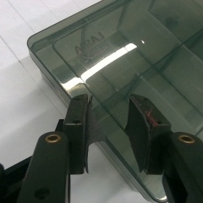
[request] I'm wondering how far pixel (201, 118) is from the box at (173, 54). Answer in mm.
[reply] 64 millimetres
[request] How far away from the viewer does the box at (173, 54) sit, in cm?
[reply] 15.4 centimetres
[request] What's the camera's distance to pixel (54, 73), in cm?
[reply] 11.8 centimetres
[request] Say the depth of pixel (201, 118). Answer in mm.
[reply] 169 millimetres
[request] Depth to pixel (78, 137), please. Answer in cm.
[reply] 7.4 centimetres
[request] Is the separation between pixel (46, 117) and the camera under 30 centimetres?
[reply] yes
